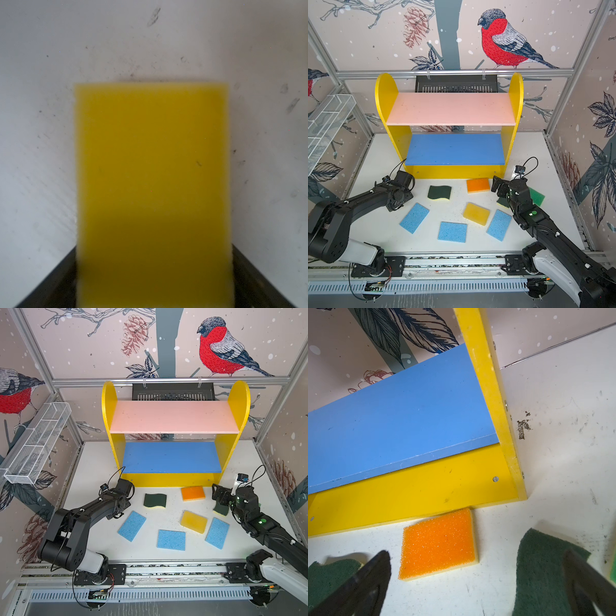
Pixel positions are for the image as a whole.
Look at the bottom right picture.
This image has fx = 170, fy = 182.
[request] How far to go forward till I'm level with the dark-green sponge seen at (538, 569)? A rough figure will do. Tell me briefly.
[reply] 59 millimetres.
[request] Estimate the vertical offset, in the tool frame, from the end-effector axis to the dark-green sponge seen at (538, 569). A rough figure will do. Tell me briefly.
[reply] Roughly 98 millimetres down.
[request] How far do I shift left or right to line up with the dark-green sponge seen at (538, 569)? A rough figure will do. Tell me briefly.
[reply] 67 millimetres to the right, roughly.
